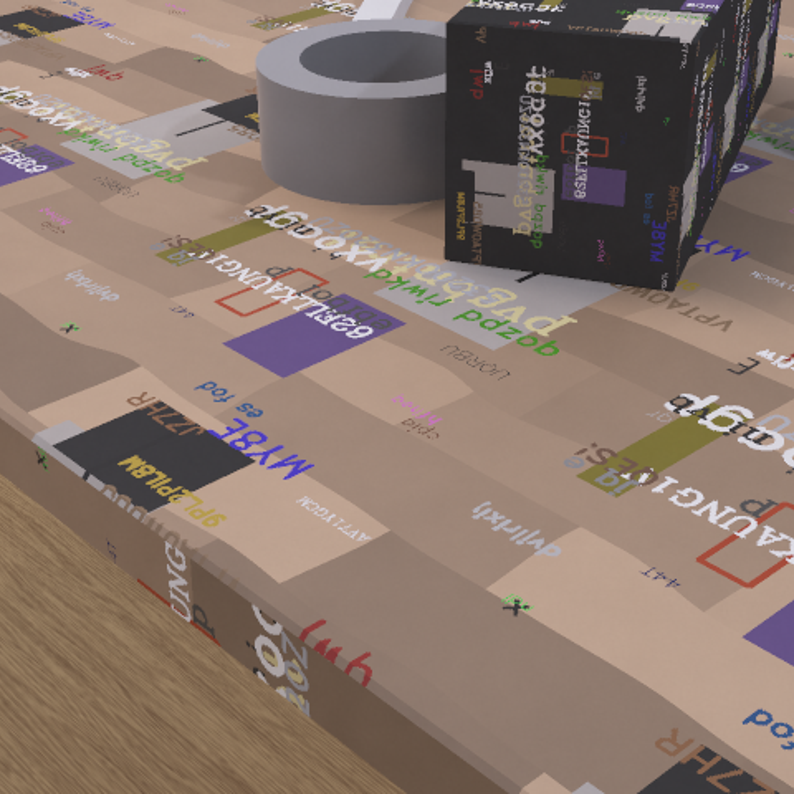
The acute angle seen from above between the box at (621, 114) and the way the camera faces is 20°.
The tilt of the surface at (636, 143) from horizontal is 90°.
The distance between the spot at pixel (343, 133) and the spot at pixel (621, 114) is 5.4 inches.
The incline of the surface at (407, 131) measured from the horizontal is 90°.
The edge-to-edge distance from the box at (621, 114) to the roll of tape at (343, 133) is 0.2 inches.
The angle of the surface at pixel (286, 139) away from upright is 0°.
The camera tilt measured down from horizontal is 30°.
